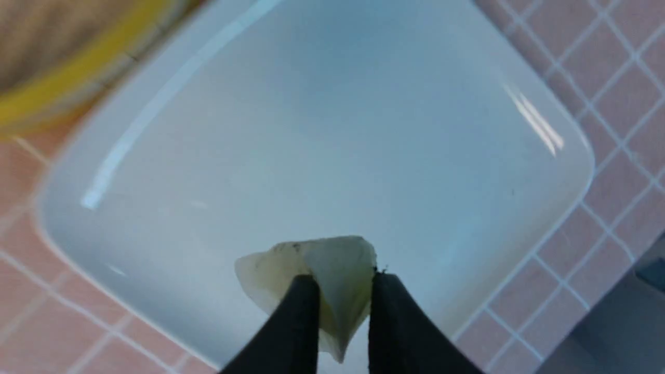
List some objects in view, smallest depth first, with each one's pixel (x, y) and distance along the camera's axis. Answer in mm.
- yellow rimmed bowl: [66, 91]; 173 mm
- white square plate: [415, 130]; 273 mm

